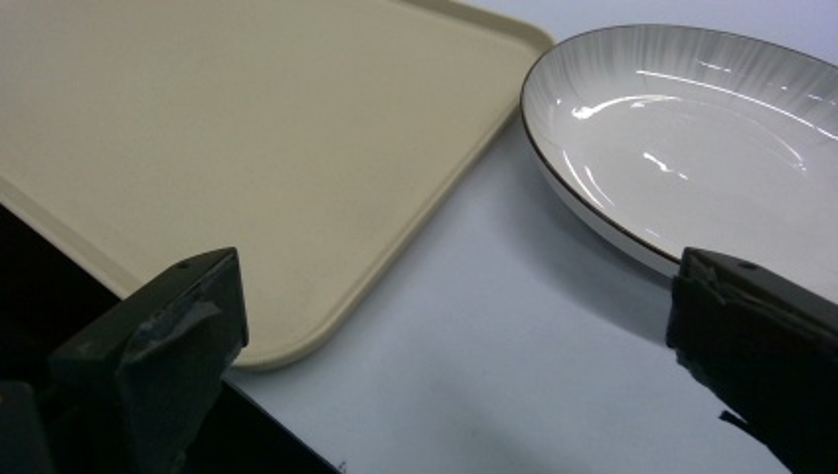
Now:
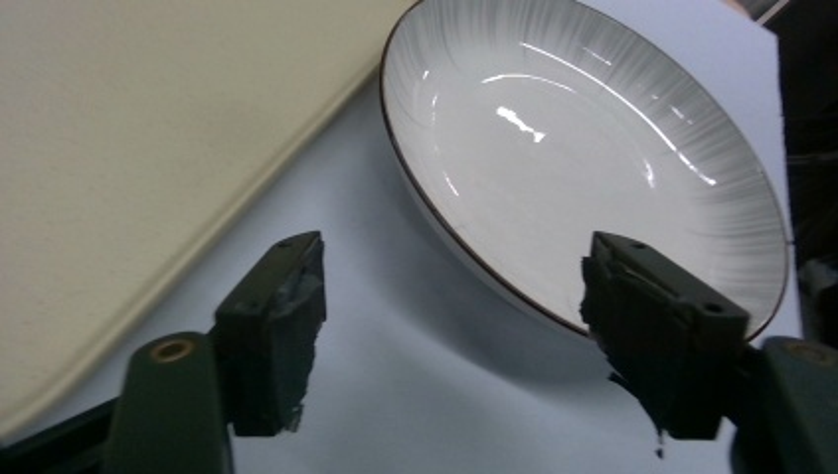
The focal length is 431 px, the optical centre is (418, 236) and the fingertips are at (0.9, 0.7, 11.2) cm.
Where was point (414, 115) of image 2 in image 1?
[552, 140]
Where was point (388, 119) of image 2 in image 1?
[534, 142]
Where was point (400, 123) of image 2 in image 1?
[543, 145]
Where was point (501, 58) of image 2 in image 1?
[622, 87]
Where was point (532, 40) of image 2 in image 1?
[650, 67]
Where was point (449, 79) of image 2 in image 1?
[577, 111]
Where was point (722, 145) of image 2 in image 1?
out of view
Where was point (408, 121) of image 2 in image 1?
[548, 145]
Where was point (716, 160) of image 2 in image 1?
out of view
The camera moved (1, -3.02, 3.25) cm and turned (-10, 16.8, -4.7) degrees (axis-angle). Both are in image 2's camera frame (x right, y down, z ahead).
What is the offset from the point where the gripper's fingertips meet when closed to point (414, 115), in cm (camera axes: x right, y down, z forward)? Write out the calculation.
In image 1: (552, 140)
Lens distortion: small
With the camera's turn undone = (552, 140) rotated by (10, -16.8, 4.7) degrees = (435, 70)
Shift in y = 70 - 115 = -45 px
Pixels from centre = 70 - 236 = -166 px
Depth = (focal length * move down - pixels from centre * move ahead) / shift = (431 * (-3.02) - (-166) * 3.25) / (-45) = (-1301.62 - (-539.5)) / (-45) = -762.12 / (-45) = 16.9 cm
Right of the camera = (x - centre x) * depth / focal length = (414 - 418) * 16.9 / 431 = -0.2 cm
Down from the camera = (y - centre y) * depth / focal length = (115 - 236) * 16.9 / 431 = -4.7 cm
From the fingertips = (right, down, depth) - fingertips = (-0.2, -4.7, 16.9) - (0.9, 0.7, 11.2) = (-1.1, -5.4, 5.7) cm
Is that point where the fingertips would close? no
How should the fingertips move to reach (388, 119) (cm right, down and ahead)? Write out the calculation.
In image 1: (534, 142)
Lens distortion: small
With the camera's turn undone = (534, 142) rotated by (10, -16.8, 4.7) degrees = (418, 69)
Shift in y = 69 - 119 = -50 px
Pixels from centre = 69 - 236 = -167 px
Depth = (focal length * move down - pixels from centre * move ahead) / shift = (431 * (-3.02) - (-167) * 3.25) / (-50) = (-1301.62 - (-542.75)) / (-50) = -758.87 / (-50) = 15.2 cm
Right of the camera = (x - centre x) * depth / focal length = (388 - 418) * 15.2 / 431 = -1.1 cm
Down from the camera = (y - centre y) * depth / focal length = (119 - 236) * 15.2 / 431 = -4.1 cm
From the fingertips = (right, down, depth) - fingertips = (-1.1, -4.1, 15.2) - (0.9, 0.7, 11.2) = (-2.0, -4.8, 4.0) cm
Is that point where the fingertips would close? no
